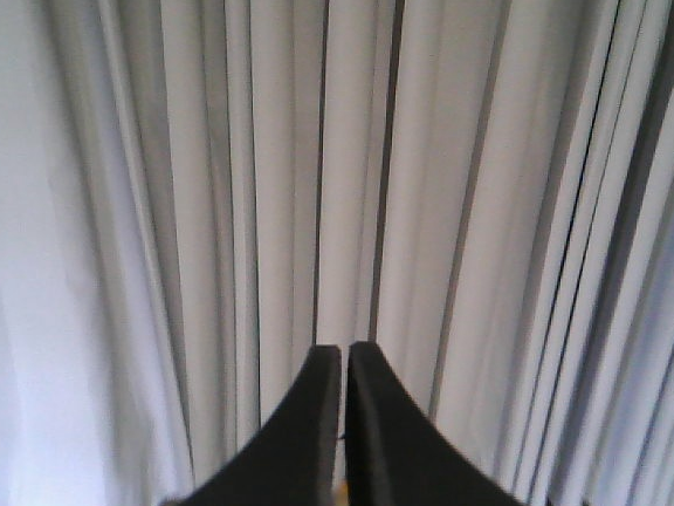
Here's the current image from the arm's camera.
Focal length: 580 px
**Question:** Which of pixel column 197, row 334 or pixel column 81, row 260 is the shorter distance from the camera? Reply in plain English.
**Answer:** For pixel column 197, row 334 versus pixel column 81, row 260, closer to the camera is pixel column 81, row 260.

**Question:** Need the closer of pixel column 169, row 424 and pixel column 61, row 131 to the camera. Reply in plain English.
**Answer:** Of pixel column 169, row 424 and pixel column 61, row 131, the camera is closer to pixel column 61, row 131.

**Question:** What's the depth to pixel column 328, row 155? Reply in plain English.
**Answer:** The z-distance from the camera to pixel column 328, row 155 is 90.5 centimeters.

**Question:** Taking 41 centimeters as the threshold, is pixel column 385, row 94 beyond it from the camera?
**Answer:** yes

**Question:** How much distance lies between pixel column 81, row 260 and pixel column 385, row 94, point to point? Reply in plain English.
**Answer:** Between pixel column 81, row 260 and pixel column 385, row 94, the distance is 53.1 centimeters.

**Question:** What distance is pixel column 660, row 343 from the camera at? Reply in plain English.
**Answer:** The camera sees pixel column 660, row 343 at a depth of 103.1 centimeters.

